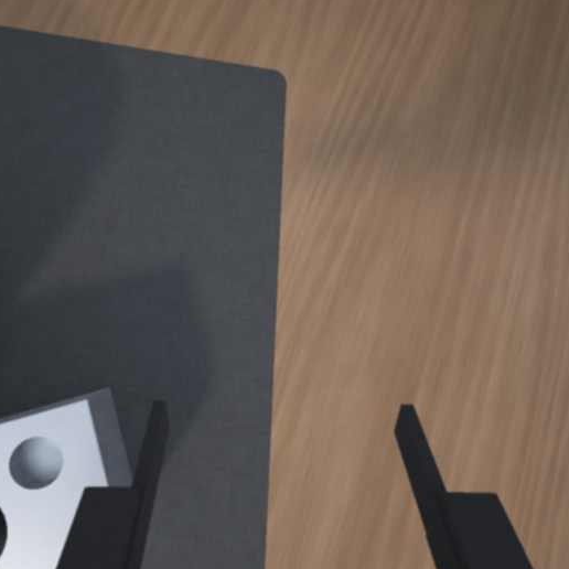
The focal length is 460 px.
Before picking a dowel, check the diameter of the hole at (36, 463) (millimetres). 22mm
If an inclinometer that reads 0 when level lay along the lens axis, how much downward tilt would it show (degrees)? 73°
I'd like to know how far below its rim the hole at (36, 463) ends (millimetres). 15mm
